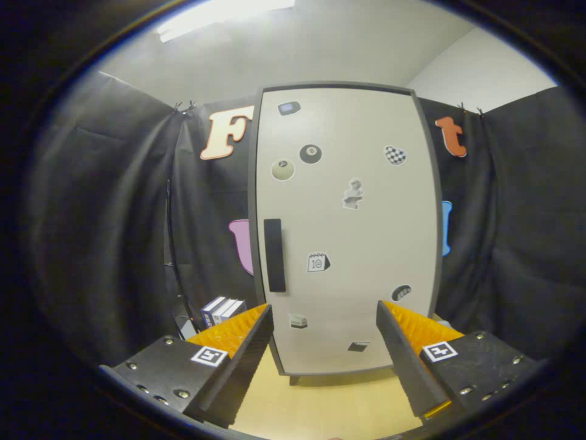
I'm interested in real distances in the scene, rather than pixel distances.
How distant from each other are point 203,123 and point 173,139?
19.3cm

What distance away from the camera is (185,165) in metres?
0.92

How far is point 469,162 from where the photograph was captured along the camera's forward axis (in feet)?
2.36

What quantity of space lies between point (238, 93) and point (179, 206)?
858 mm

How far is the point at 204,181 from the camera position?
0.91 m

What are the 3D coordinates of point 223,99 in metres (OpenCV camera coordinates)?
(-0.432, -0.780, 0.900)

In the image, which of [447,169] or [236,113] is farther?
[236,113]

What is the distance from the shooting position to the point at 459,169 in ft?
2.41

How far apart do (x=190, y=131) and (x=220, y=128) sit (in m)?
0.20

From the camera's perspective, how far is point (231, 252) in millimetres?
893

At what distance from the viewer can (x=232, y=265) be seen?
892mm

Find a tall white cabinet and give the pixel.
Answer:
(351, 232)

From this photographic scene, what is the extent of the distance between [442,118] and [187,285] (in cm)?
172.0

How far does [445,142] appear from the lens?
0.74 meters

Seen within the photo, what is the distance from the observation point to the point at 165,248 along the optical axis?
87.7 centimetres

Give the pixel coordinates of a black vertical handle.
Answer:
[274,255]

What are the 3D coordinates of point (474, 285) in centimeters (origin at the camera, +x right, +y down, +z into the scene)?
(103.5, 43.4, 74.1)
